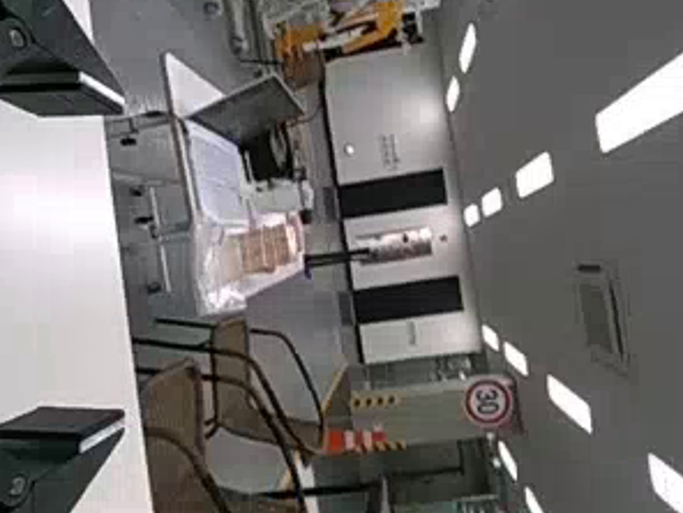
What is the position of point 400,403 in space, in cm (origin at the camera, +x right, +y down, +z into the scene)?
(90.5, 225.9, 769.4)

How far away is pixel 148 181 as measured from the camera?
247.1 cm

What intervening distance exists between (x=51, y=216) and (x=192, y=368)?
117.4cm

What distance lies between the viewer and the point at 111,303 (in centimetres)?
57.0

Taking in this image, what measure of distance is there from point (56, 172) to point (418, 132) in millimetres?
8680

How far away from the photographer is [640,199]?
123.46 inches

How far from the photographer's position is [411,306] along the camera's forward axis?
9.149m

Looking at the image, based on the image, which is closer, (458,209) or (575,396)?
(575,396)

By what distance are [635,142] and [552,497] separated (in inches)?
202.33

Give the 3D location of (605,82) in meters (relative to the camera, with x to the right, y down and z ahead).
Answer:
(1.807, -1.194, 3.386)

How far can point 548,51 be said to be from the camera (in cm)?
432.8

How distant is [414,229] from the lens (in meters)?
8.936

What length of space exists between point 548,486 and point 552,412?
4.499 ft

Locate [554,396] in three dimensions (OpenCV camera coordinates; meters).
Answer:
(2.384, 1.562, 5.538)

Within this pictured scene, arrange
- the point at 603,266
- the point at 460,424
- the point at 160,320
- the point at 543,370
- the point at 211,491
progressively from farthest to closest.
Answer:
the point at 460,424 > the point at 543,370 > the point at 603,266 > the point at 160,320 > the point at 211,491

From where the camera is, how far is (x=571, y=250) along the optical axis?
4.502m

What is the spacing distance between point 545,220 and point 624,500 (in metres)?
2.599

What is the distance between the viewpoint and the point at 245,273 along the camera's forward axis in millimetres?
1330

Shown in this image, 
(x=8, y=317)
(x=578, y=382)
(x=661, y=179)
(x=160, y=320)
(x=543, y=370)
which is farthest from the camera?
(x=543, y=370)

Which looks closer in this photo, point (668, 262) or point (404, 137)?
point (668, 262)

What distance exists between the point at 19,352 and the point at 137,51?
2552mm

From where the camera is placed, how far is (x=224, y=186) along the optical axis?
4.346ft
